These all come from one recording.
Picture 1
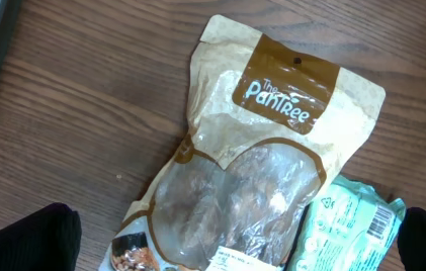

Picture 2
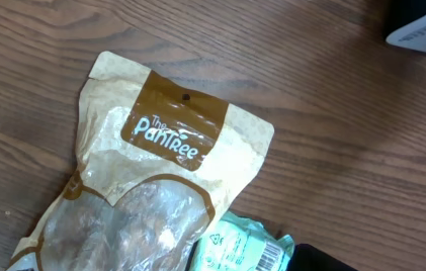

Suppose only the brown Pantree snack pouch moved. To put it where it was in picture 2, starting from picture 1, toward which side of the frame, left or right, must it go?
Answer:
Left
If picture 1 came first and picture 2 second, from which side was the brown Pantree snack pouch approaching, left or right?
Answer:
Right
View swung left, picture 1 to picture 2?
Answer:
No
